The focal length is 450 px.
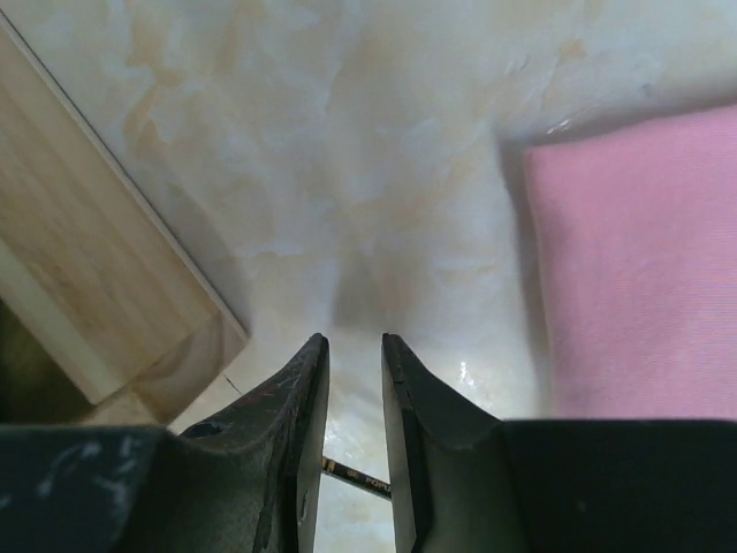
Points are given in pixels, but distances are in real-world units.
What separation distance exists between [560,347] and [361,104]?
91 mm

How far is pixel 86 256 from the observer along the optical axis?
120mm

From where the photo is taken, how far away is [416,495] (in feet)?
0.228

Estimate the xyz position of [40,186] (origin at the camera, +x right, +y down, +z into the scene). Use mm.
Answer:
(-88, -25, 119)

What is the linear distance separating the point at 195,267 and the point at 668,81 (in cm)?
15.1

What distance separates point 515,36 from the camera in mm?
119

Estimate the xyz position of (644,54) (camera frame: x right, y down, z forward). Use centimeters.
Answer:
(7.1, -5.8, 11.5)

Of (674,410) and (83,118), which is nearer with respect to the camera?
(674,410)

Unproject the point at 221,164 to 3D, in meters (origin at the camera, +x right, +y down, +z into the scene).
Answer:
(-0.047, -0.038, 0.145)

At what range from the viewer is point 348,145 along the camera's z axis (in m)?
0.136

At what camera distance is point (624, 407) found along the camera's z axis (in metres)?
0.119

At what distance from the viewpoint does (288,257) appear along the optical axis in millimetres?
152

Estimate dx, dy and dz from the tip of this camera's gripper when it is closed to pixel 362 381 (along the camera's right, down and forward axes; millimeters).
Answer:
(1, 16, 13)

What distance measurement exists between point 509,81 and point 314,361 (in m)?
0.092

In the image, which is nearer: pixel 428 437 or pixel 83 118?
pixel 428 437

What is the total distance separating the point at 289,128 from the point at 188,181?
0.040 m

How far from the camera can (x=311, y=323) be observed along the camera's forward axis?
15.8 cm

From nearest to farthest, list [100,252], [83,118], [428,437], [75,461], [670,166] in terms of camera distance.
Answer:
[75,461]
[428,437]
[670,166]
[100,252]
[83,118]

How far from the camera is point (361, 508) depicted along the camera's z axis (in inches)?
7.15

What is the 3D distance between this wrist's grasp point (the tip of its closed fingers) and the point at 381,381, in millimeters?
19

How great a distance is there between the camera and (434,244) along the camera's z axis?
0.141m

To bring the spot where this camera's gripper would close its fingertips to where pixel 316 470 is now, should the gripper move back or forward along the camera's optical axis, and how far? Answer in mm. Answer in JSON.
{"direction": "back", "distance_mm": 40}

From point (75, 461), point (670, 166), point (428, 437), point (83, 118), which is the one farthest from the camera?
point (83, 118)

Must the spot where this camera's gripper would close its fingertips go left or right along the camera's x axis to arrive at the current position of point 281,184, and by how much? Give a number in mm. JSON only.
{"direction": "left", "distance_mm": 24}

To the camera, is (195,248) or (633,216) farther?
(195,248)

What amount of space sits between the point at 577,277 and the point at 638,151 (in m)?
0.033

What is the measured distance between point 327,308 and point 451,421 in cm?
8.3
